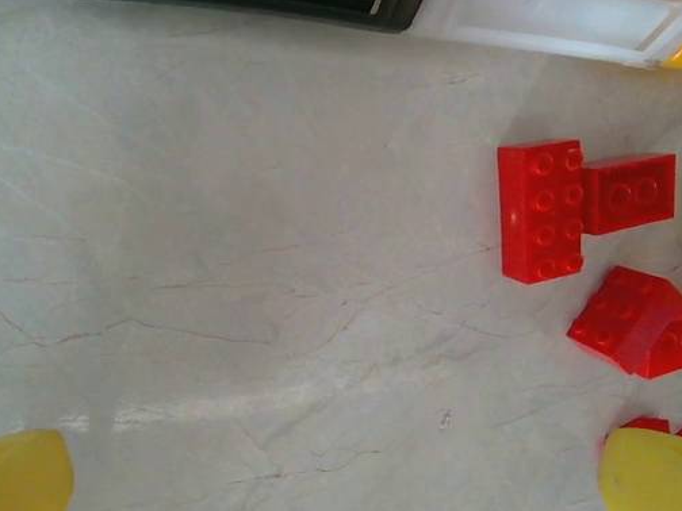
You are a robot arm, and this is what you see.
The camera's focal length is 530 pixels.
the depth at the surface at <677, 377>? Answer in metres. 0.323 m
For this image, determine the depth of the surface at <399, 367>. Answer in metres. 0.259 m
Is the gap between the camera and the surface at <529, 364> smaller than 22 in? yep
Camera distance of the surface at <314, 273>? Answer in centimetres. 23.5 cm
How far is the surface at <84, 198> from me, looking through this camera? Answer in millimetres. 199 mm
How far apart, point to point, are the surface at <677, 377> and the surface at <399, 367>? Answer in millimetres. 188 mm
